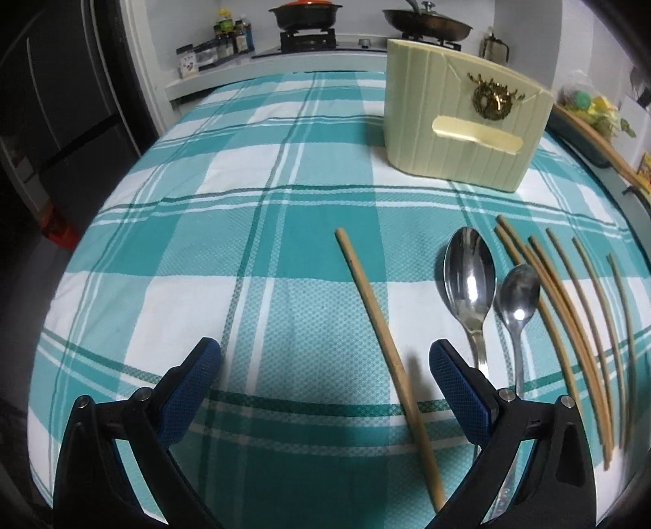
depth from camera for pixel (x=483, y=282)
5.1 inches
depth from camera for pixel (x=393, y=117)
7.5 inches
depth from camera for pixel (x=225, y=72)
18.5 inches
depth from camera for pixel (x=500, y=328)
5.1 inches
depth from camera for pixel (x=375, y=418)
4.3 inches
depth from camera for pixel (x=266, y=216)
7.6 inches
